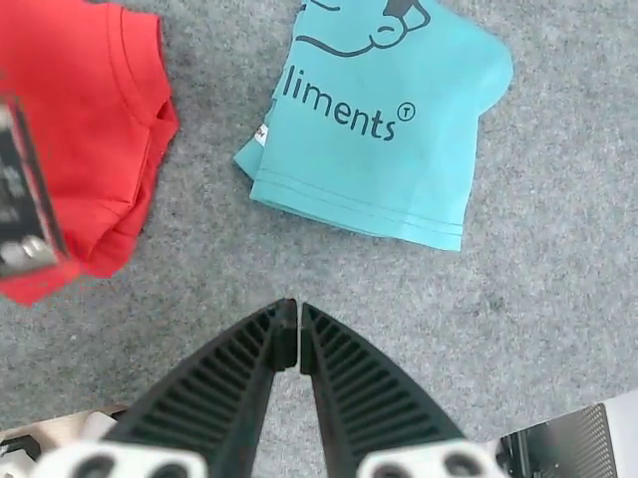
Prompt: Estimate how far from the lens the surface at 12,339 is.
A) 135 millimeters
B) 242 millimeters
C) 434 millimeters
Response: B

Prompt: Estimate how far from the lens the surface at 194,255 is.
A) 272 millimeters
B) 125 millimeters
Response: A

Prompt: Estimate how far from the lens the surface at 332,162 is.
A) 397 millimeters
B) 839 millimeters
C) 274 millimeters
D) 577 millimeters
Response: C

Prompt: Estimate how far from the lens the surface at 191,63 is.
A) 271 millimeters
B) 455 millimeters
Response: A

